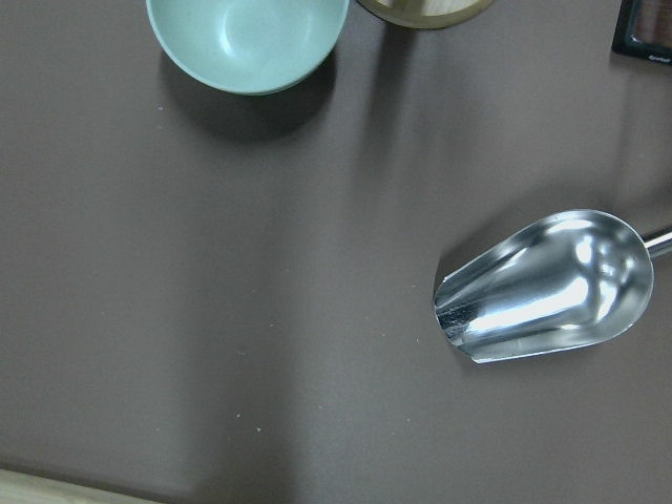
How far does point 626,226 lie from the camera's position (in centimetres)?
33.2

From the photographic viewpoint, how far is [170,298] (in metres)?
0.38

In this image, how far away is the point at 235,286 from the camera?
1.242 feet

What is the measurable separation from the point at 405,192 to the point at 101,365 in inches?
10.78

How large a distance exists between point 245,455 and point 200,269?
0.15 m

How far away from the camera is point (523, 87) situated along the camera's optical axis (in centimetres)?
37.4

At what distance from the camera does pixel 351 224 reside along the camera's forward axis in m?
0.38

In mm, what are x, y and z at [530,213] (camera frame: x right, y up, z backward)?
(150, 29, -376)

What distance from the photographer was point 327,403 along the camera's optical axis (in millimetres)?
381

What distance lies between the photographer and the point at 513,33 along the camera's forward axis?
0.37 m

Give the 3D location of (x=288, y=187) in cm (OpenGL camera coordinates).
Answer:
(-3.8, 4.9, -37.6)

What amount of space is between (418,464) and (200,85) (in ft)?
1.12

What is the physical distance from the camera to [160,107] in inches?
14.76

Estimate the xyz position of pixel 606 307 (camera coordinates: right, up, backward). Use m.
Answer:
(0.193, -0.041, -0.348)

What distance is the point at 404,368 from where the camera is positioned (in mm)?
380

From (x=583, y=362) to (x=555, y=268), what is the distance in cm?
8.5

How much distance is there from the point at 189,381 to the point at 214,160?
0.17m

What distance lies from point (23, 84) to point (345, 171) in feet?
0.85
